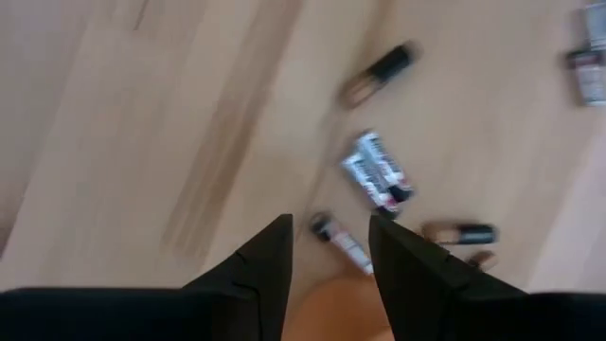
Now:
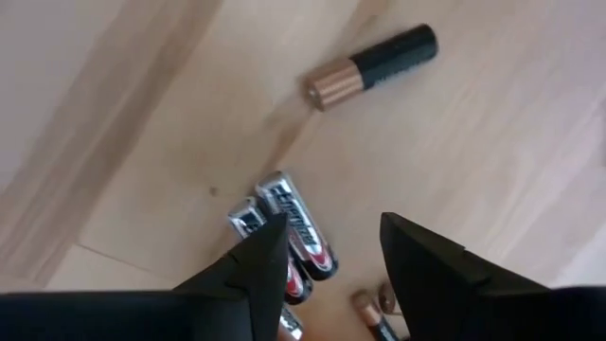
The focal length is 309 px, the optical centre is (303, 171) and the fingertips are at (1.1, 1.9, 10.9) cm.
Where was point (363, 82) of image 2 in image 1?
[379, 84]
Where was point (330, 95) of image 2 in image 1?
[359, 96]
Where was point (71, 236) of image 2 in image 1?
[215, 223]
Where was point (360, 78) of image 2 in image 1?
[377, 81]
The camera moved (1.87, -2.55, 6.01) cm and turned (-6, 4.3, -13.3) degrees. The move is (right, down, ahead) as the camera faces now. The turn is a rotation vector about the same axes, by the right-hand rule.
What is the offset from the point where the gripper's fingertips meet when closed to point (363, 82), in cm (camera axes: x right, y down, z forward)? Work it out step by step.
Match in image 1: (379, 84)
Lens distortion: small, but the shift is too small to rely on once the turn is undone
Depth ≈ 10.7 cm
Right of the camera = (x − centre x) × depth ÷ focal length = (363 − 303) × 10.7 ÷ 309 = 2.1 cm
Down from the camera = (y − centre y) × depth ÷ focal length = (82 − 171) × 10.7 ÷ 309 = -3.1 cm
From the fingertips = (right, down, depth) − fingertips = (2.1, -3.1, 10.7) − (1.1, 1.9, 10.9) = (1.0, -5.0, -0.2) cm
Is that point where the fingertips would close? no
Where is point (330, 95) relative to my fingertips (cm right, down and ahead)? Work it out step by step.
Match in image 1: (359, 96)
Lens distortion: small
Without the rotation = (359, 96) rotated by (6, -4.3, 13.3) degrees = (356, 75)
Shift in x = 356 − 330 = 26 px
Pixels from centre = 356 − 303 = 53 px
Depth = (focal length × move right − pixels from centre × move ahead) ÷ shift = (309 × 1.87 − 53 × 6.01) ÷ 26 = (577.83 − 318.53) ÷ 26 = 259.3 ÷ 26 = 10.0 cm
Right of the camera = (x − centre x) × depth ÷ focal length = (330 − 303) × 10.0 ÷ 309 = 0.9 cm
Down from the camera = (y − centre y) × depth ÷ focal length = (95 − 171) × 10.0 ÷ 309 = -2.5 cm
From the fingertips = (right, down, depth) − fingertips = (0.9, -2.5, 10.0) − (1.1, 1.9, 10.9) = (-0.2, -4.4, -0.9) cm
Is that point where the fingertips would close? no
